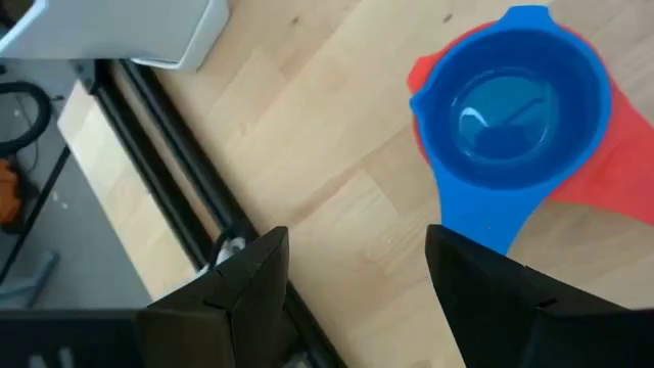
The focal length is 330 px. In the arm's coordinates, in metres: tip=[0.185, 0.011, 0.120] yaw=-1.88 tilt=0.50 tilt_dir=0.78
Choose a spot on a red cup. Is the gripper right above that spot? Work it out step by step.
Red cup: pixel (613, 169)
Where the gripper would land: (430, 192)
Offset right in the image ≈ 0.087 m
Offset up in the image ≈ 0.021 m
Image right, in the arm's axes = (cos(yaw), sin(yaw)) = (cos(-1.88), sin(-1.88)) = (-0.304, -0.953)
Image up, in the arm's axes = (-sin(yaw), cos(yaw)) = (0.953, -0.304)
Move = offset right * image right + offset up * image up = 0.087 * (-0.304, -0.953) + 0.021 * (0.953, -0.304) = (-0.006, -0.089) m
Goal = tip + move = (0.185, 0.011) + (-0.006, -0.089) = (0.179, -0.078) m
Distance to move = sqrt((-0.006)^2 + (-0.089)^2) = 0.089 m
Lined up (within 0.02 m)? 0.089 >= 0.02, so no
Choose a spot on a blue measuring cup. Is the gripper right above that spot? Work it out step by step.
Blue measuring cup: pixel (508, 102)
Where the gripper would land: (430, 192)
Offset right in the image ≈ 0.045 m
Offset up in the image ≈ 0.055 m
Image right, in the arm's axes = (cos(yaw), sin(yaw)) = (cos(-1.88), sin(-1.88)) = (-0.304, -0.953)
Image up, in the arm's axes = (-sin(yaw), cos(yaw)) = (0.953, -0.304)
Move = offset right * image right + offset up * image up = 0.045 * (-0.304, -0.953) + 0.055 * (0.953, -0.304) = (0.039, -0.060) m
Goal = tip + move = (0.185, 0.011) + (0.039, -0.060) = (0.224, -0.049) m
Distance to move = sqrt(0.039^2 + (-0.060)^2) = 0.072 m
Lined up (within 0.02 m)? 0.072 >= 0.02, so no
